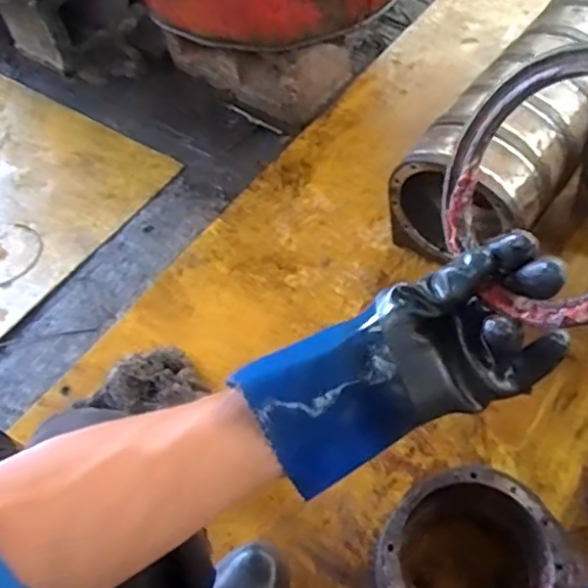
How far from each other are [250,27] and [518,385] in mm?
925

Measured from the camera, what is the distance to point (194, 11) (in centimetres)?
113.7

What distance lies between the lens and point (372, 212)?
1.168m

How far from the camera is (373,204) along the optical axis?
3.879ft

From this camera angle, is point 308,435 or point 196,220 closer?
point 308,435

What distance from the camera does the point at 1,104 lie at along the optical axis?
135.4 cm

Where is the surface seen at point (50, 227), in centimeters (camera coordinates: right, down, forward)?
(-44.4, -12.0, 117.9)

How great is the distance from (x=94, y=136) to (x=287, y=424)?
1.068 meters

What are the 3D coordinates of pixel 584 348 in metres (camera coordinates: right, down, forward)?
(0.451, 0.084, 0.954)

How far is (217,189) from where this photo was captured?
3.974ft

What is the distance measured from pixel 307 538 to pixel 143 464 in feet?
1.745

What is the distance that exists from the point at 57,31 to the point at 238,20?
1.571 ft

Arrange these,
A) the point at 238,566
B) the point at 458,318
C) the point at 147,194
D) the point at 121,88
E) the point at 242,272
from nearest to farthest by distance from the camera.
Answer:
1. the point at 458,318
2. the point at 238,566
3. the point at 242,272
4. the point at 147,194
5. the point at 121,88

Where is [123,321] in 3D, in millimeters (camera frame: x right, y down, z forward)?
(-279, 46, 1047)

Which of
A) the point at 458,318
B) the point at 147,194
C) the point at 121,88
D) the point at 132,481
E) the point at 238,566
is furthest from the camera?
the point at 121,88

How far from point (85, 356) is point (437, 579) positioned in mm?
626

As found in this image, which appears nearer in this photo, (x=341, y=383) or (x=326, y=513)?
(x=341, y=383)

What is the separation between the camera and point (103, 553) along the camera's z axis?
1.172ft

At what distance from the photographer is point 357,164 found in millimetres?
1237

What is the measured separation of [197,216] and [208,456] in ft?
2.763

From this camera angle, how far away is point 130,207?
3.932 feet

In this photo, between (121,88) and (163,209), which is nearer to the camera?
(163,209)

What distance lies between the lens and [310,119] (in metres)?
1.300
